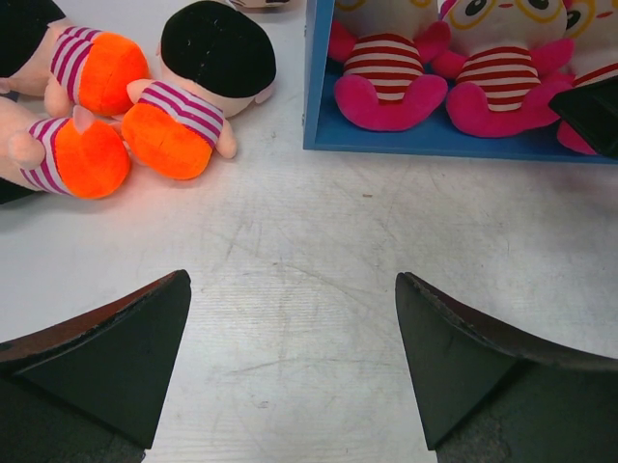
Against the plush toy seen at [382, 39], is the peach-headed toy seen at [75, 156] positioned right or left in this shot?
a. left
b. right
a
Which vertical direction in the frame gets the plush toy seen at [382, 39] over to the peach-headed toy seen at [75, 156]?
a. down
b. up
a
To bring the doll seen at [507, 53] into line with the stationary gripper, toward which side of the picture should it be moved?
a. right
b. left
b
